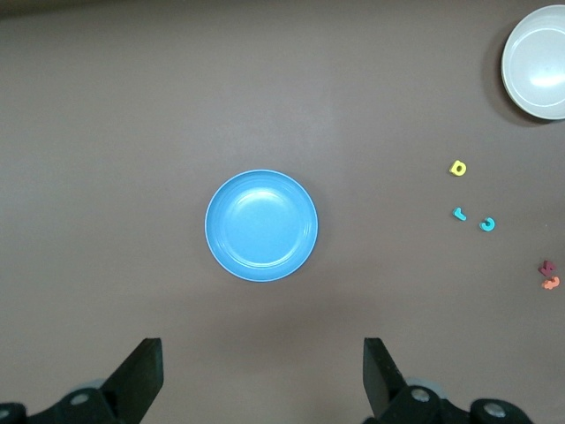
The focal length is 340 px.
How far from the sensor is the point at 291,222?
61.8 cm

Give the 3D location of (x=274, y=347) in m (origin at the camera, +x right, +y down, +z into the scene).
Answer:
(-0.020, 0.247, 0.641)

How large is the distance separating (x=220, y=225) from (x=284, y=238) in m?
0.118

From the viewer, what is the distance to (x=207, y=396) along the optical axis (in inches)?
25.31

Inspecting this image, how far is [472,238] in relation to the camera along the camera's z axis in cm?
64.0

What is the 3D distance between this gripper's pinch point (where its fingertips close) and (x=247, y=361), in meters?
0.525

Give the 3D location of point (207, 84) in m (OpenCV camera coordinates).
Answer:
(-0.138, -0.234, 0.606)

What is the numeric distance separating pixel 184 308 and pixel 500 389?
0.629 m

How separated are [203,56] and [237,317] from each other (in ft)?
1.562

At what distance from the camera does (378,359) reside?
0.128 m

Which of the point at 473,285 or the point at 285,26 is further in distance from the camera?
the point at 473,285

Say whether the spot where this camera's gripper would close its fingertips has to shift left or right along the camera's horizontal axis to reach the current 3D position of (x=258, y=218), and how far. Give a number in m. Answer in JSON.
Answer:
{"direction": "left", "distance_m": 0.038}

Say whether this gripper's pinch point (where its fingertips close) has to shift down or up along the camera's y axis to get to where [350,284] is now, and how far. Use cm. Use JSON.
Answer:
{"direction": "down", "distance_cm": 6.6}

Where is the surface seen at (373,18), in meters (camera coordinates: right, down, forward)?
(0.158, -0.354, 0.608)

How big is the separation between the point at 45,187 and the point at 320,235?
0.502 metres

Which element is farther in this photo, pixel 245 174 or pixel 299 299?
pixel 299 299

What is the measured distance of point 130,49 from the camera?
0.598 m

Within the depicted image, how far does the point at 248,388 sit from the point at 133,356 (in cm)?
58.0

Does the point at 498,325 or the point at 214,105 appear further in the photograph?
the point at 498,325

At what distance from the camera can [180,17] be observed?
0.597m

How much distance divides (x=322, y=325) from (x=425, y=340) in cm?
20.2

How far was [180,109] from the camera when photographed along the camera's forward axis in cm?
60.8

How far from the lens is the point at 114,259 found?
62.0 cm

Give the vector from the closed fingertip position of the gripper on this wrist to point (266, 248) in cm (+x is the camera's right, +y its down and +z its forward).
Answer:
(-2.4, -0.3, 45.5)

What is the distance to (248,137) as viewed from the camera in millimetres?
615
